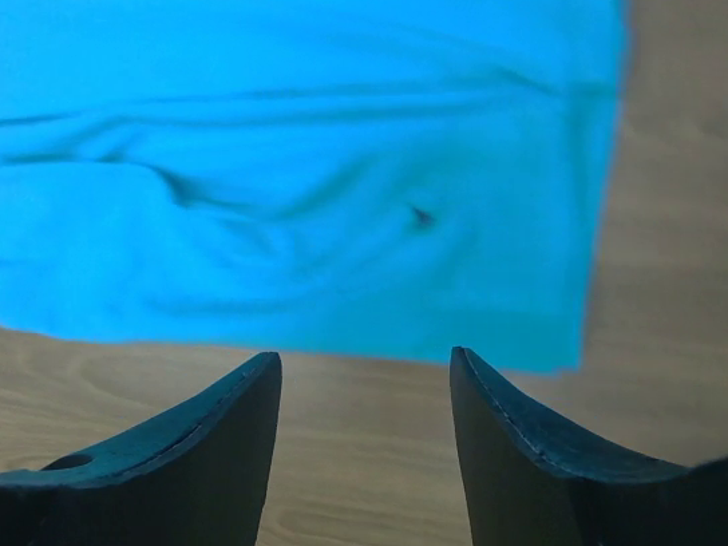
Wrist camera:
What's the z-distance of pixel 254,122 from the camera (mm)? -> 244 mm
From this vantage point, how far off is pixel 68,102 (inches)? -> 10.2 in
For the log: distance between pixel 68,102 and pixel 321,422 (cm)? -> 19.8 cm
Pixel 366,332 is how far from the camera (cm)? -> 24.7 cm
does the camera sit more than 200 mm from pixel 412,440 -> yes
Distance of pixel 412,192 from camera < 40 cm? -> yes
